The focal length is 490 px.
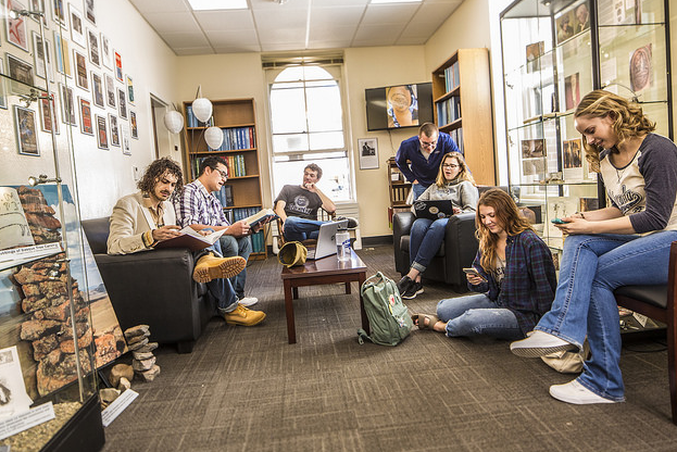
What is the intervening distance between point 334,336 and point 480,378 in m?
0.97

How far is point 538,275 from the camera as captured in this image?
224 centimetres

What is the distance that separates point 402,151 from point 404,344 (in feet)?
7.97

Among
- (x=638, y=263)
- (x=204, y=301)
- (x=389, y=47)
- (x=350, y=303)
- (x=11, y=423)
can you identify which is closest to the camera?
(x=11, y=423)

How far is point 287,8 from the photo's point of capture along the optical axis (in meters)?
5.04

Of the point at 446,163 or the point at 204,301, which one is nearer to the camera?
the point at 204,301

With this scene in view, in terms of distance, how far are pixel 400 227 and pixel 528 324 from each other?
1935mm

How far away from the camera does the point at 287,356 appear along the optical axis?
2491 millimetres

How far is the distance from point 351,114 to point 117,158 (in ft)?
11.4

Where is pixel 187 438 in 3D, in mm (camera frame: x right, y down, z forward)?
(-526, 740, 1704)

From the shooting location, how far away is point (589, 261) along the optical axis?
5.72 feet

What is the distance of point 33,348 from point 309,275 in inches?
56.6

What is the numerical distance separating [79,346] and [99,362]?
68 centimetres

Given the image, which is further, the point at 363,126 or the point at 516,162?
the point at 363,126

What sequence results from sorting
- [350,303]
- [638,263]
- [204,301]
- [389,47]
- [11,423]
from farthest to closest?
[389,47]
[350,303]
[204,301]
[638,263]
[11,423]

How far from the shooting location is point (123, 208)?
2.72m

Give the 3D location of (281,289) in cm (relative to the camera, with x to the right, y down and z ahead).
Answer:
(-49, 55, 423)

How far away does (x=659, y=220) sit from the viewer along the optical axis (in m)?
1.66

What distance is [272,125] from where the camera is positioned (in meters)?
6.76

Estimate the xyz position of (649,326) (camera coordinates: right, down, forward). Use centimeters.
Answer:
(148, 48, 232)

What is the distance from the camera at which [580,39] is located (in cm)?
298

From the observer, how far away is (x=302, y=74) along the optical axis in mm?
6762

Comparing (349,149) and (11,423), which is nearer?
(11,423)
